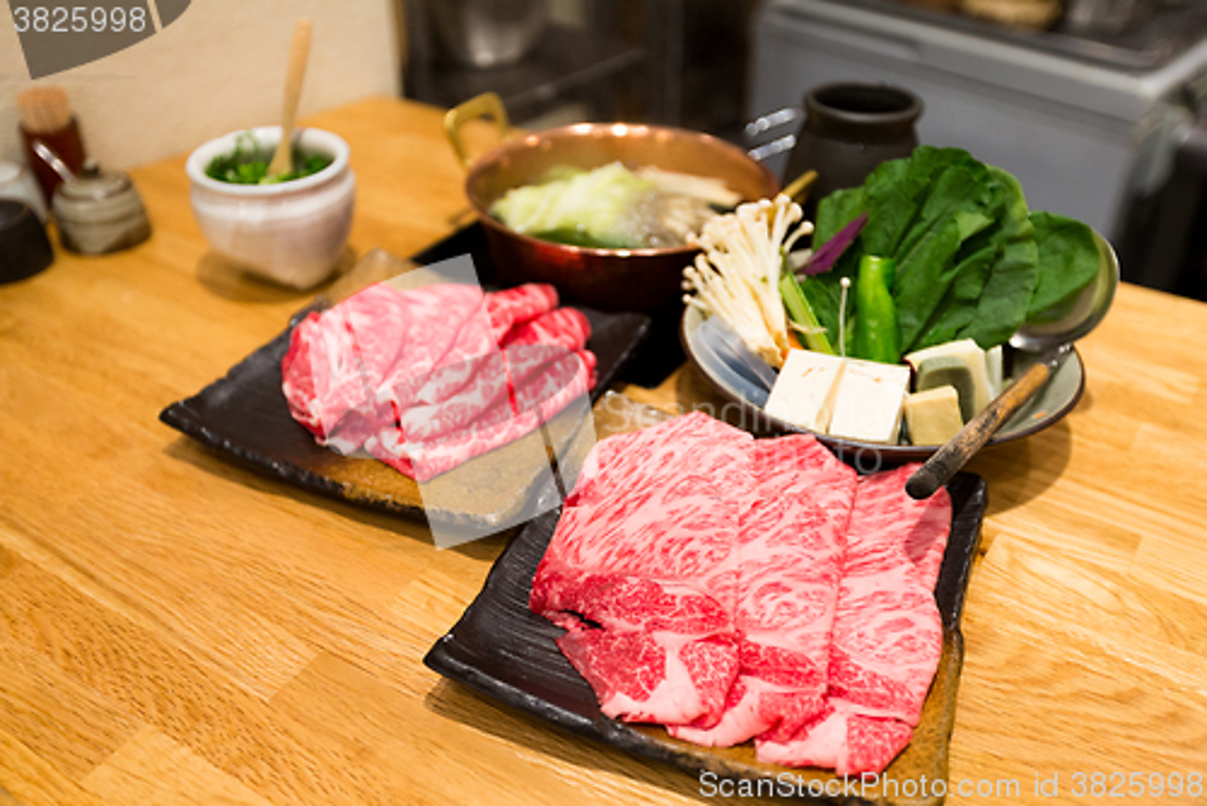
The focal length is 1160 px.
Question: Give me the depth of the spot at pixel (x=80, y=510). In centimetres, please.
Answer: Its depth is about 64.1 cm.

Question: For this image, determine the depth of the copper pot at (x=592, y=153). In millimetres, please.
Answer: Approximately 869 mm.

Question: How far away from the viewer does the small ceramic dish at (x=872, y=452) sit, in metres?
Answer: It's about 0.609 m away.

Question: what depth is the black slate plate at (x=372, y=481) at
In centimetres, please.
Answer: Roughly 63.8 cm.

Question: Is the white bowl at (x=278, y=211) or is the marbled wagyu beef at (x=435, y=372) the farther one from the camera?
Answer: My answer is the white bowl.

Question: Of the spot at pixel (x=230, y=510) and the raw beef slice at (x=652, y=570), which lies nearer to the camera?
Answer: Pretty sure it's the raw beef slice at (x=652, y=570).

